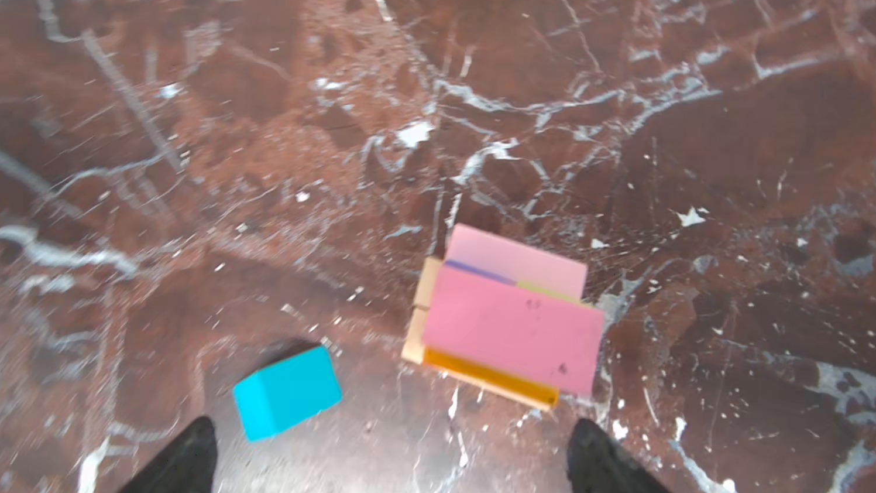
**Question:** Calling sorted(objects, key=lambda o: o.y) on pixel coordinates with y pointing down, which is first, the teal block at (287,390) or the low tower?
**Answer:** The low tower.

**Question:** If the teal block at (287,390) got shoved away from the low tower, would it move to the right from the camera's view?
**Answer:** No.

**Question:** If the arm adds an item to the right end of the row formed by the teal block at (287,390) and the low tower, which one does it go next to, the teal block at (287,390) or the low tower?
**Answer:** The low tower.

